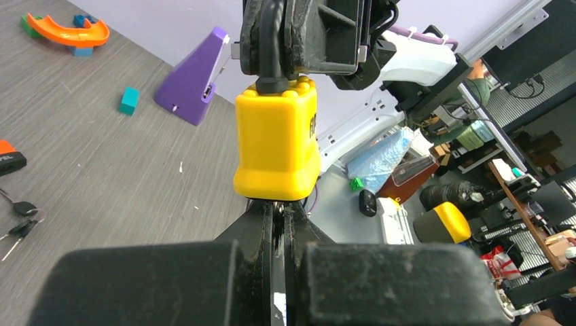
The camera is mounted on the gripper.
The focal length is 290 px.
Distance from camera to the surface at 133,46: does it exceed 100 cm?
nope
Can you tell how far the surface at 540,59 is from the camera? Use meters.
0.761 m
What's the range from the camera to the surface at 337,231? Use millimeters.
750 mm
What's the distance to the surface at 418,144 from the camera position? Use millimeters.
1313 mm
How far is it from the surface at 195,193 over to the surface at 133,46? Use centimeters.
40.5 cm
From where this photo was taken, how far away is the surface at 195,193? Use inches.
21.8 in
